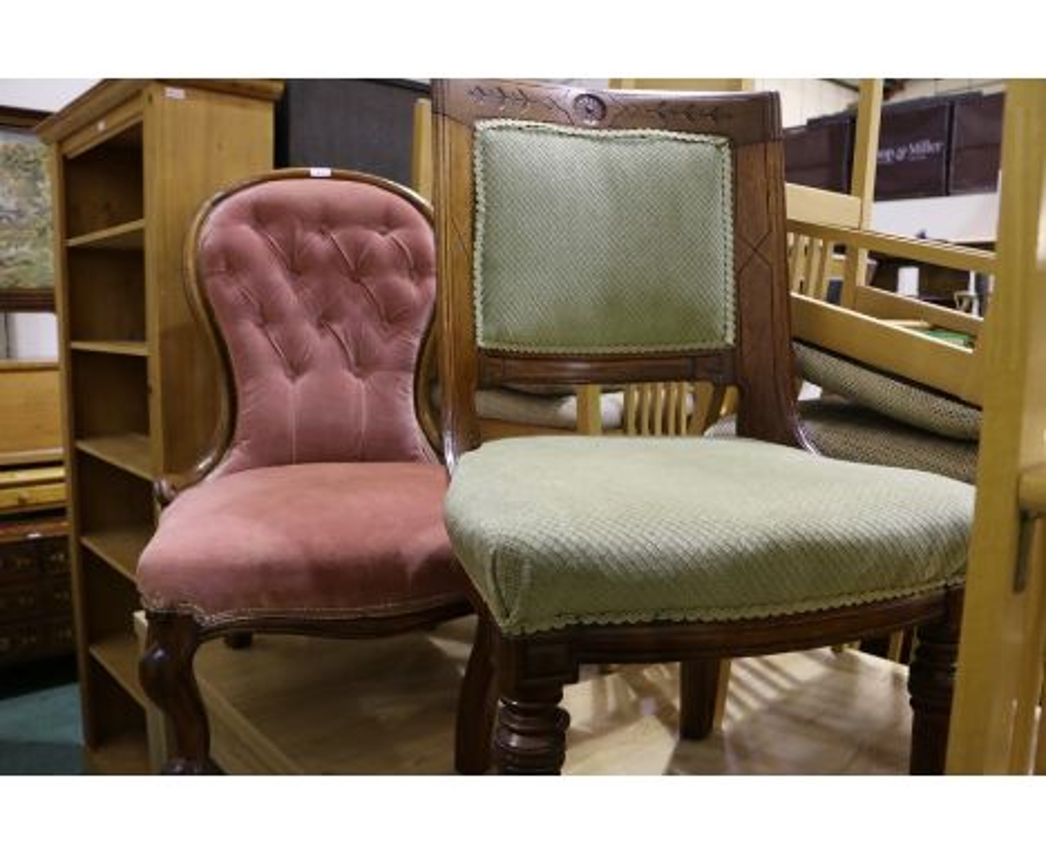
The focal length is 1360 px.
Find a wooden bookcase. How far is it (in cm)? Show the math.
Position in the image: (132, 343)
Edges: (92, 765), (159, 81)
Apparent size = √((159 − 92)² + (765 − 81)²) = 687 px
Physical size ≈ 133.9 cm
Depth = focal length × physical size ÷ apparent size = 1360 × 133.9 ÷ 687 = 265.1 cm
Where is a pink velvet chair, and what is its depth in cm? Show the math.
Position in the image: (305, 434)
Edges: (206, 770), (345, 175)
Apparent size = √((345 − 206)² + (770 − 175)²) = 611 px
Physical size ≈ 85.8 cm
Depth = focal length × physical size ÷ apparent size = 1360 × 85.8 ÷ 611 = 191.0 cm
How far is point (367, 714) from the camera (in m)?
1.825
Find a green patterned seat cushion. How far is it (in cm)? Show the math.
Position in the image: (691, 530)
Edges: (450, 530), (964, 530)
Apparent size = 964 − 450 = 514 px
Physical size ≈ 44.4 cm
Depth = focal length × physical size ÷ apparent size = 1360 × 44.4 ÷ 514 = 117.5 cm
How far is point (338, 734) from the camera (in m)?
1.761
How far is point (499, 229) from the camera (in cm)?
149.3
